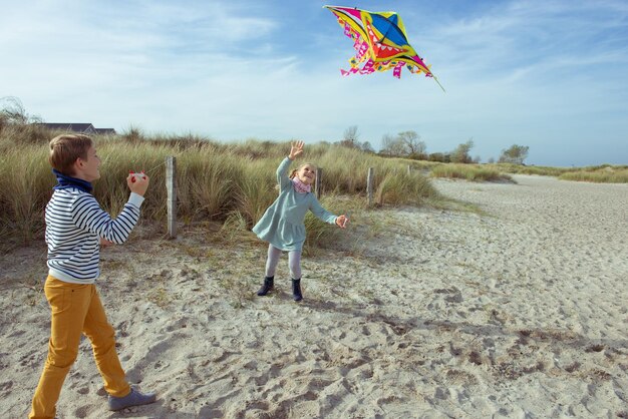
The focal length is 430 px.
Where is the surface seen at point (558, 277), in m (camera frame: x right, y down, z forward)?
(3.82, 1.06, 6.65)

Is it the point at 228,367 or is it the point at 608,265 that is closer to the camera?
the point at 228,367

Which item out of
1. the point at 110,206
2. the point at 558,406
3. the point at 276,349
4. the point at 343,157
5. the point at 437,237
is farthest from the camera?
the point at 343,157

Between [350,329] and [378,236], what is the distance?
13.6 ft

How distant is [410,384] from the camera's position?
3246 millimetres

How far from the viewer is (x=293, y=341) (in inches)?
151

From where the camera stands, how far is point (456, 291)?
5.56 m

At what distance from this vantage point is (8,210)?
607 centimetres

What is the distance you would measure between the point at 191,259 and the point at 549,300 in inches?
187

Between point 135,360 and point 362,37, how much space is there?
13.1ft

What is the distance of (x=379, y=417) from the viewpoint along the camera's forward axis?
2.83 meters

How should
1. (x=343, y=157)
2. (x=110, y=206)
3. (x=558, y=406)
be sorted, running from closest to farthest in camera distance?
(x=558, y=406)
(x=110, y=206)
(x=343, y=157)

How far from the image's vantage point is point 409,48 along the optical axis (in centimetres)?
466

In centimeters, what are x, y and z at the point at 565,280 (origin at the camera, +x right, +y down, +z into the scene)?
(385, 108, 651)

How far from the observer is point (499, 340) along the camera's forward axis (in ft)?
13.6

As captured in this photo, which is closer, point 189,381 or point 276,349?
point 189,381

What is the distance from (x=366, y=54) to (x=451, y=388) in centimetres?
349

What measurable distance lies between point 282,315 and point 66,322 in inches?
93.1

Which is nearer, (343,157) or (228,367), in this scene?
(228,367)

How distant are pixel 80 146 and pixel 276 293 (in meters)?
3.11

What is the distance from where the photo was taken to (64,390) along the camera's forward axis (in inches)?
117

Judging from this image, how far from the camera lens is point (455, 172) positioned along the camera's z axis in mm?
28672

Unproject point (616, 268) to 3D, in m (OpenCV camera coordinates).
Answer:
(5.26, 1.02, 7.39)
